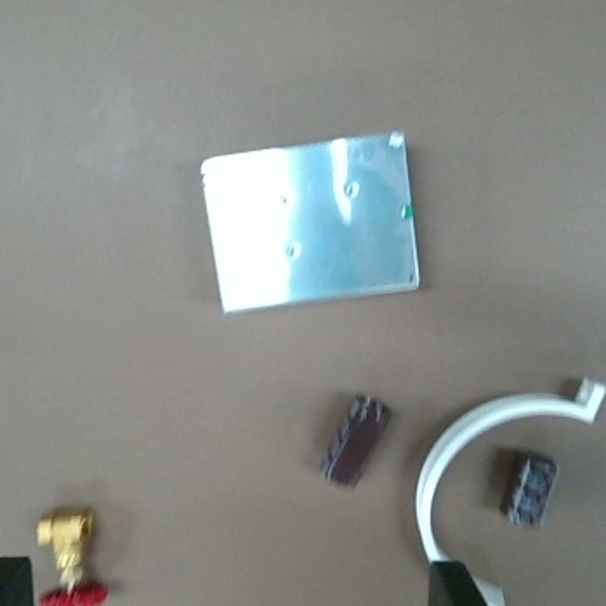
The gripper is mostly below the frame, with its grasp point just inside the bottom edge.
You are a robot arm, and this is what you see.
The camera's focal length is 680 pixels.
From the end effector fingertips to the white curved clip at <523, 405> it is 13.7 inches.
